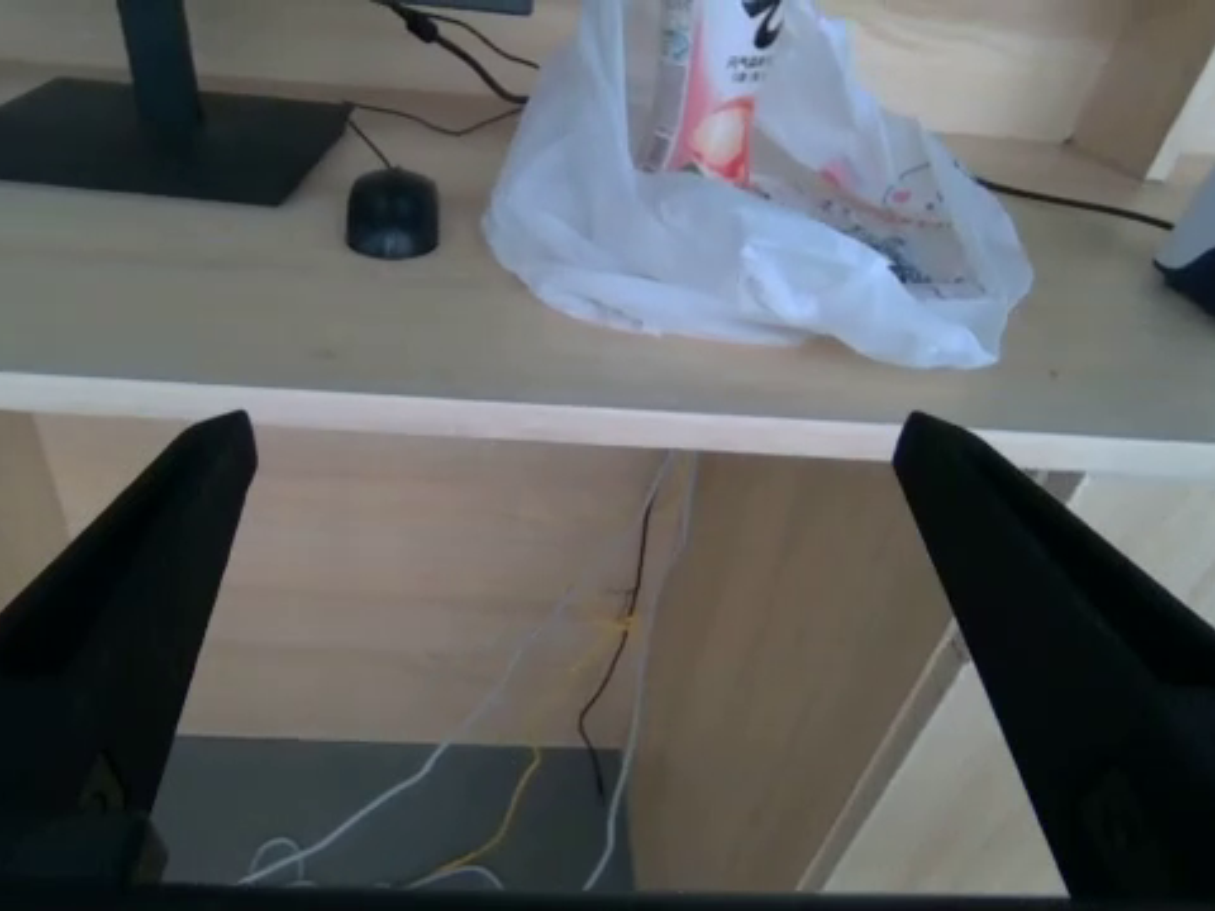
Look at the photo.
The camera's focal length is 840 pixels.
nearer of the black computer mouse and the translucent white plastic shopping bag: The translucent white plastic shopping bag.
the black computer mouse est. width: 0.05 m.
